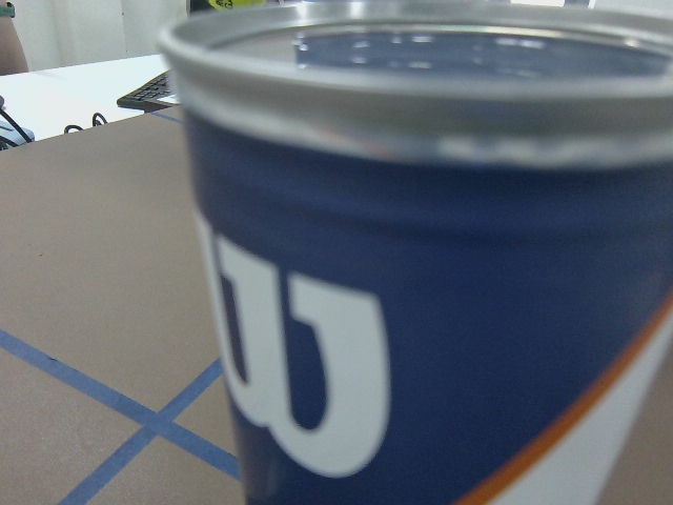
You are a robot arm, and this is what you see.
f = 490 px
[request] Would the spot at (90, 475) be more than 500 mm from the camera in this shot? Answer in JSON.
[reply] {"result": false}
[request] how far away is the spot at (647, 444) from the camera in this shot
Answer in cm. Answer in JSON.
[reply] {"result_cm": 28.2}
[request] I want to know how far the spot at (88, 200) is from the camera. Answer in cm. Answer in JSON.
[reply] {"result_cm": 45.9}
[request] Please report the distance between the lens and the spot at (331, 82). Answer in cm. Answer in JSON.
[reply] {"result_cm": 18.6}
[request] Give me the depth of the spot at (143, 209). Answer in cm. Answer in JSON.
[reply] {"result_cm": 45.5}
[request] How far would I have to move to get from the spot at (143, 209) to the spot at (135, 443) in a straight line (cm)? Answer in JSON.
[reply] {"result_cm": 26.2}
